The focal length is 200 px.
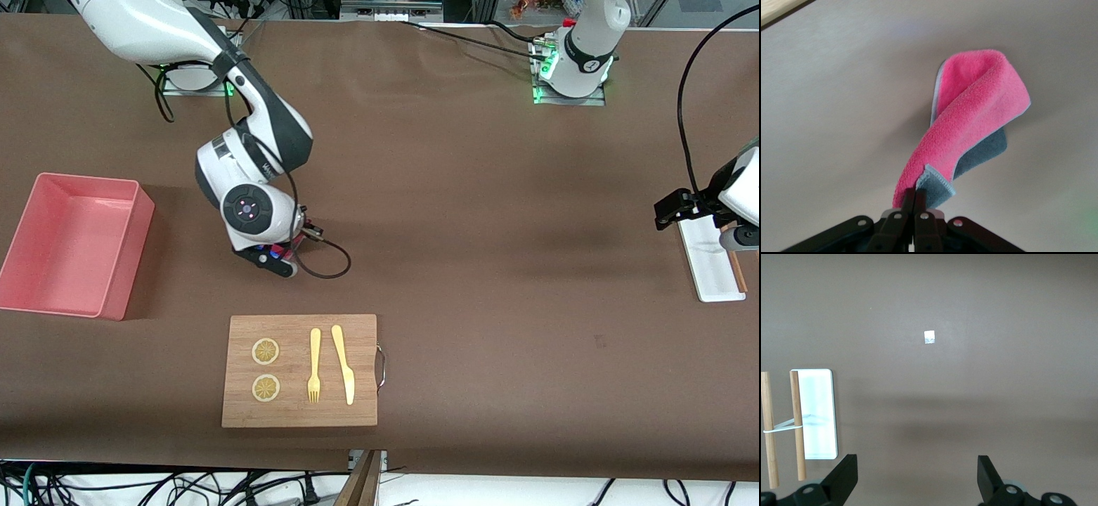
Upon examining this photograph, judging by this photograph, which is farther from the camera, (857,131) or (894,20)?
(857,131)

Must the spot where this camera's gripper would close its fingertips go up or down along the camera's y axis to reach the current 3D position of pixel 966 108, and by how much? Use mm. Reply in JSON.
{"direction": "up", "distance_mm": 76}

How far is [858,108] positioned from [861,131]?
0.031 meters

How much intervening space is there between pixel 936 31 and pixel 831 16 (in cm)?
10.7

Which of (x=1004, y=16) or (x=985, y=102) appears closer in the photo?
(x=985, y=102)

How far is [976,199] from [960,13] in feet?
0.865

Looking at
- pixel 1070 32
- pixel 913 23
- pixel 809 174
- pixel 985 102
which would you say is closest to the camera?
pixel 985 102

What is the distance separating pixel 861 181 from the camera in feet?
0.936

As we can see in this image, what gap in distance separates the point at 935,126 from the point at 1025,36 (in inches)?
6.20

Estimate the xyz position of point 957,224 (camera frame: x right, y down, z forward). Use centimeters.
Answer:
(1.4, 5.2, 10.8)

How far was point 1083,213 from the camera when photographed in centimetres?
36.6

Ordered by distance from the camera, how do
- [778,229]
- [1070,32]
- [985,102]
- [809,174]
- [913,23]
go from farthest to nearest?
[778,229], [809,174], [1070,32], [913,23], [985,102]

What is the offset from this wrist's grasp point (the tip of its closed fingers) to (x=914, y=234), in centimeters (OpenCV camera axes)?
(0.3, -0.8, -6.8)

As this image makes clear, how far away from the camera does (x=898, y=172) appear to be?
0.285 m

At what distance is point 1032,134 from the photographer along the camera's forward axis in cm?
28.6

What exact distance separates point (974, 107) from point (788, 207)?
11.65 inches

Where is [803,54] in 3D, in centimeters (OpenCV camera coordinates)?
(-13.5, -7.7, 21.4)

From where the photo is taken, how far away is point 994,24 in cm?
22.3

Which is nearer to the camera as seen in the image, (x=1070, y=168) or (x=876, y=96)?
(x=876, y=96)

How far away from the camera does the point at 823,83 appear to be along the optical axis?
8.96 inches

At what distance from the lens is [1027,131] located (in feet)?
0.930

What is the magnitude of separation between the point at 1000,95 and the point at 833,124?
0.199 m

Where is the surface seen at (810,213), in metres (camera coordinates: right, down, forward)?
(-0.178, 0.127, 0.297)

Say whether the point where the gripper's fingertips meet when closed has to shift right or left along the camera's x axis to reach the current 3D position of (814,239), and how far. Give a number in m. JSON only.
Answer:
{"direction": "left", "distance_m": 0.045}

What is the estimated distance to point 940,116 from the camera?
18.5cm

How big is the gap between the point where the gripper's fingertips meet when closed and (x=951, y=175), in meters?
0.035

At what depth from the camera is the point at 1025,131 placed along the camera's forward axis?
11.13 inches
